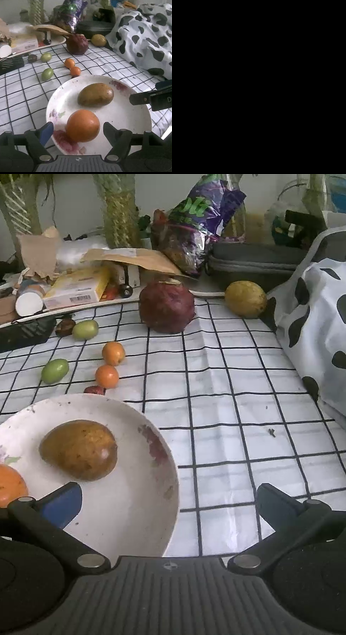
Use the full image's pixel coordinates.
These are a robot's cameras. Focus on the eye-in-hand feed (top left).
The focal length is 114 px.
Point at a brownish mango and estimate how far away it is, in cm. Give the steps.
Pixel: (95, 94)
Edge pixels: (78, 95), (114, 95)
Size in the image = 114 - 78 = 36 px
True size ≈ 7.2 cm
Distance = focal length × true size / size in the image = 114 × 7.2 / 36 = 22.8 cm
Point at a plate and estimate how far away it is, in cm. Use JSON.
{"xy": [133, 118], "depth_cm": 21.8}
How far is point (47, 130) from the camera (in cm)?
11.9
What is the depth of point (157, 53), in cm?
32.0
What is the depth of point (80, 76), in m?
0.252
